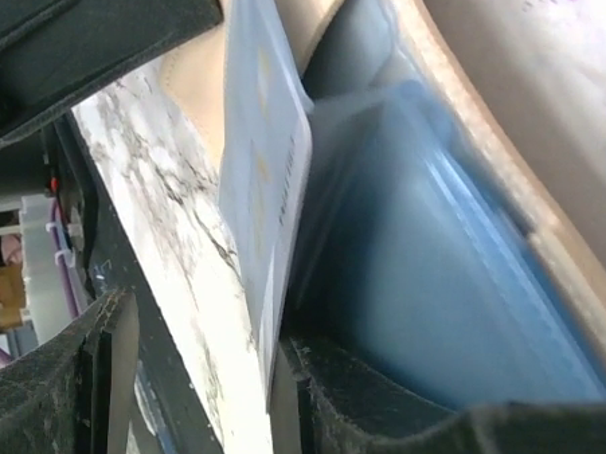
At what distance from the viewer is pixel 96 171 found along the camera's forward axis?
0.35 meters

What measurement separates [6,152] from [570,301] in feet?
1.26

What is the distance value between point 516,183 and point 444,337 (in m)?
0.03

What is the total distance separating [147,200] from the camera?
254 mm

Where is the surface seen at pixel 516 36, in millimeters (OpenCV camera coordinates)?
(30, -27, 87)

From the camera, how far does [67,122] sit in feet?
1.28

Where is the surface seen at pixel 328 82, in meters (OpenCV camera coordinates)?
(0.005, -0.029, 0.119)

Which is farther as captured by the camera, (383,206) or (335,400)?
(383,206)

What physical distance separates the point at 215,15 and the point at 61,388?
0.10 metres

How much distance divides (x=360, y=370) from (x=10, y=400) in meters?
0.05

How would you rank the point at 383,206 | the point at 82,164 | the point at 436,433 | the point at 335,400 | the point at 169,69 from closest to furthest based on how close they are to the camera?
the point at 436,433
the point at 335,400
the point at 383,206
the point at 169,69
the point at 82,164

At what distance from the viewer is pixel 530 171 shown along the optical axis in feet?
0.28

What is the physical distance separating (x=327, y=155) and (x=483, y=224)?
3.6 centimetres

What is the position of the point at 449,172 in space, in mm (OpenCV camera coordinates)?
(22, -8, 94)

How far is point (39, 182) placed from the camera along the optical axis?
0.40 meters

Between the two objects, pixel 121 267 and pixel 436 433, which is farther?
pixel 121 267

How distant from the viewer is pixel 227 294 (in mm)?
192

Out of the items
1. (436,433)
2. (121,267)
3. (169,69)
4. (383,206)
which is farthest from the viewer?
(121,267)

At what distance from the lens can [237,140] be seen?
14.6 centimetres

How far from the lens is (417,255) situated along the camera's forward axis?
0.10 metres

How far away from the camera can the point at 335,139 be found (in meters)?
0.11

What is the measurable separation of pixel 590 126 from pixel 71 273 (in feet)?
1.46

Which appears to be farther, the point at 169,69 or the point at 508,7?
the point at 169,69
